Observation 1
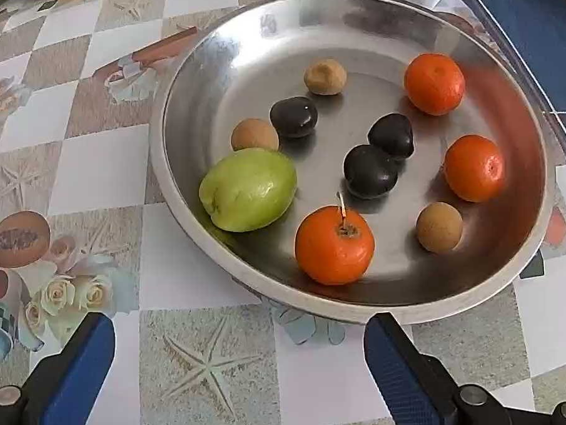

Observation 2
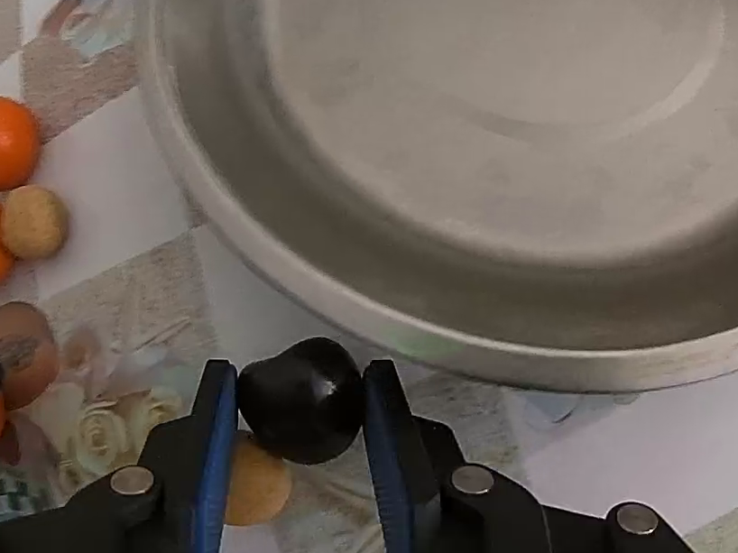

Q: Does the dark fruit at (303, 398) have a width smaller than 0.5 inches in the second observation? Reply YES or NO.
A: NO
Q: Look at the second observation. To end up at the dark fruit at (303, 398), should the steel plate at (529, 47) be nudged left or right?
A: Left
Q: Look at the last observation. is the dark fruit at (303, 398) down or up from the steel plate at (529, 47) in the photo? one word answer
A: Down
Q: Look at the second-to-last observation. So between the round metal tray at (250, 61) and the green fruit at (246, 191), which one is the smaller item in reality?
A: The green fruit
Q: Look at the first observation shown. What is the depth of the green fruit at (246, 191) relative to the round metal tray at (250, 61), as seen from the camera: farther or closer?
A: Closer
